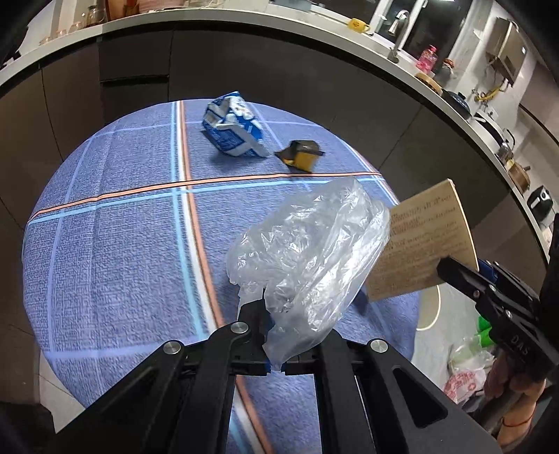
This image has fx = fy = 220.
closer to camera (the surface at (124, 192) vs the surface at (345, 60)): the surface at (124, 192)
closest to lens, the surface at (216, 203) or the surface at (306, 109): the surface at (216, 203)
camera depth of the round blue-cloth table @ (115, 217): 17.8 cm
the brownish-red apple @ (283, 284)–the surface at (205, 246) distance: no brownish-red apple in this image
